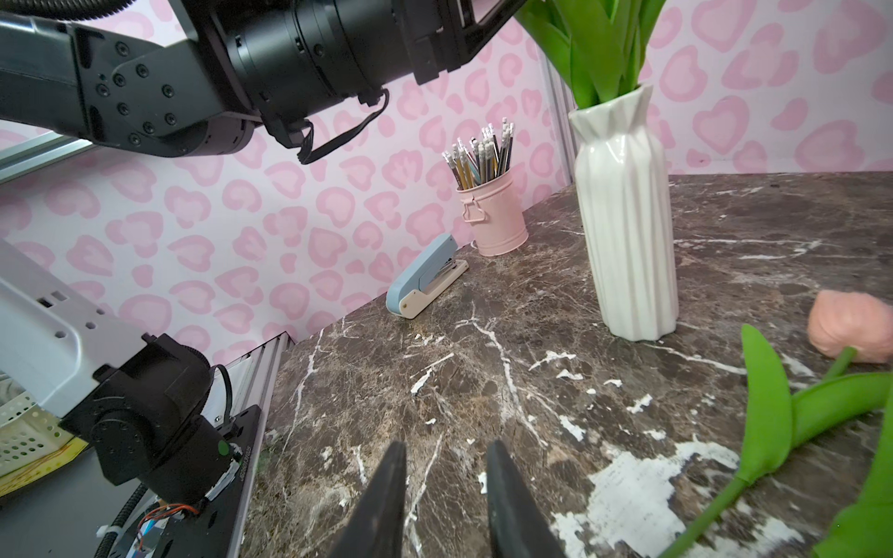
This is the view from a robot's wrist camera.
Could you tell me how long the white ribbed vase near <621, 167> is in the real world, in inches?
Around 7 inches, longest side.
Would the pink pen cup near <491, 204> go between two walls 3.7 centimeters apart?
No
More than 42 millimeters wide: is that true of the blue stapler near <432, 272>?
Yes
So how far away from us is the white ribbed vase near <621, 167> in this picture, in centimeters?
Close to 21 centimeters.
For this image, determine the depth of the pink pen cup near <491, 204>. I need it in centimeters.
49 centimeters, roughly.
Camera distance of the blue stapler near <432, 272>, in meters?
Around 0.48 meters.
